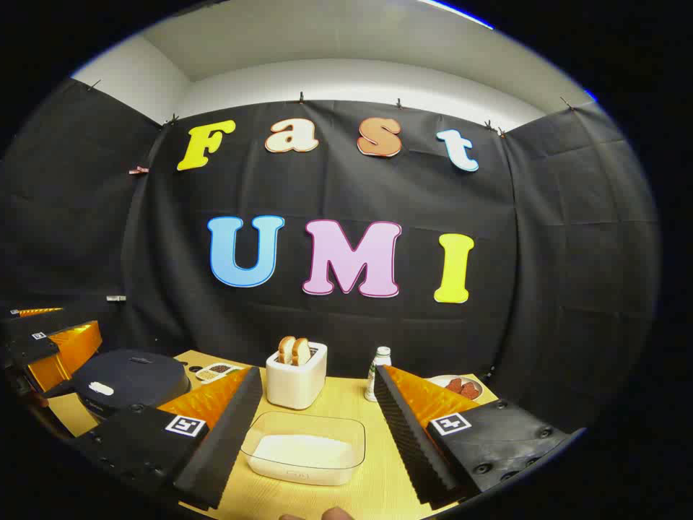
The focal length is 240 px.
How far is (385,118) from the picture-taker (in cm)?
96.0

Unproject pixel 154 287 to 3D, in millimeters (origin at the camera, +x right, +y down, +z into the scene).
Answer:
(-815, 128, 731)

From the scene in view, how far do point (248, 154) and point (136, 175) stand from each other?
602 mm

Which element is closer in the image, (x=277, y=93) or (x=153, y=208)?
(x=153, y=208)

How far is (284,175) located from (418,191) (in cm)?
57.2

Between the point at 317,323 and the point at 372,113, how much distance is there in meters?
1.156

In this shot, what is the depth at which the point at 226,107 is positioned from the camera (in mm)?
918

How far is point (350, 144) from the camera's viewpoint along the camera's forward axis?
92.4 cm

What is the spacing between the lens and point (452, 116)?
99.1 cm

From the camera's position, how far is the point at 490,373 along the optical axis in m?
0.876

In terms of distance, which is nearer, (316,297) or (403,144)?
(316,297)

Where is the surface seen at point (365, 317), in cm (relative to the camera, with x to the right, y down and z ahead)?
(7.7, 24.9, 86.3)

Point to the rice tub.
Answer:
(304,448)

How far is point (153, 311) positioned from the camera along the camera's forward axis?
27.82 inches

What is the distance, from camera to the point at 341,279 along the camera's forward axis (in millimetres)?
870

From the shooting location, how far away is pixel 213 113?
864 millimetres

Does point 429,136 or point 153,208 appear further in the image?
point 429,136

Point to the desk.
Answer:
[375, 492]

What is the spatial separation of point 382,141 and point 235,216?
0.758 meters
